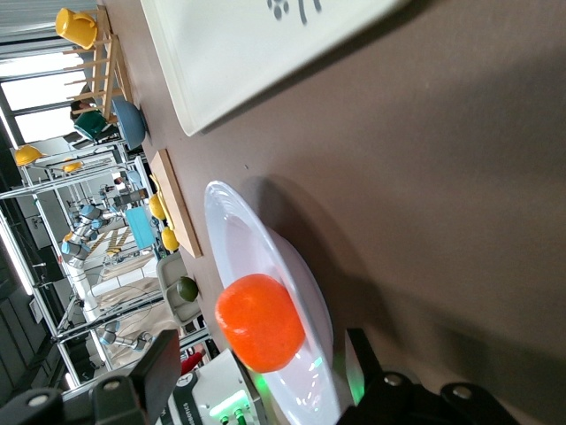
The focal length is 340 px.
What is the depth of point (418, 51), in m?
0.108
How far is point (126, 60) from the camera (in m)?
0.815
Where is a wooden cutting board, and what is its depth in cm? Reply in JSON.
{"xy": [162, 168], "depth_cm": 72.6}
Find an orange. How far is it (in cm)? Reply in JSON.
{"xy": [258, 319], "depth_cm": 20.6}
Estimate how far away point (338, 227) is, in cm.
18.8
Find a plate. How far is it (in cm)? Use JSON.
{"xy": [246, 248], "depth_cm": 31.5}
